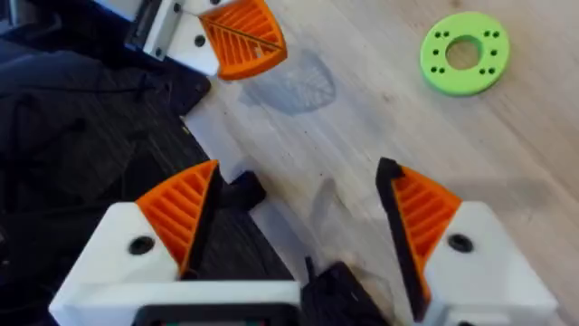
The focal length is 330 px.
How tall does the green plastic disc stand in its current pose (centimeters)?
2.0 centimeters
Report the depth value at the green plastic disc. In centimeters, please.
35.1 centimeters
